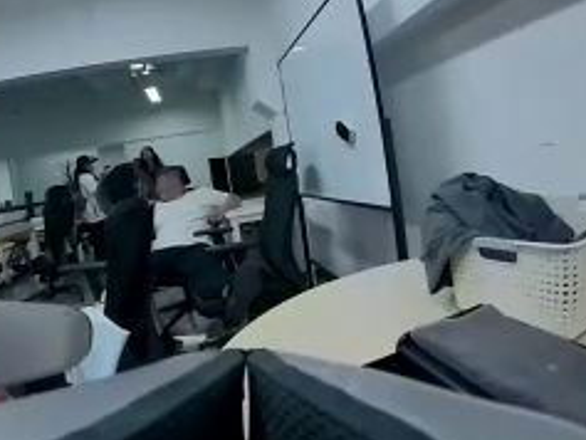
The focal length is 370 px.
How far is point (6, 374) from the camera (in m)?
0.102
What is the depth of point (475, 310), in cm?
40.5
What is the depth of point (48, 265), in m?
3.131
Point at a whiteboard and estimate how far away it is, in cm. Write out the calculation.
Pixel: (327, 70)
Opposite edges: (317, 14), (348, 202)
Size in the image = sqrt((348 - 317)^2 + (202 - 14)^2) = 191 px
Real size: about 86.2 cm
Distance = focal length * real size / size in the image = 370 * 86.2 / 191 = 167.0 cm
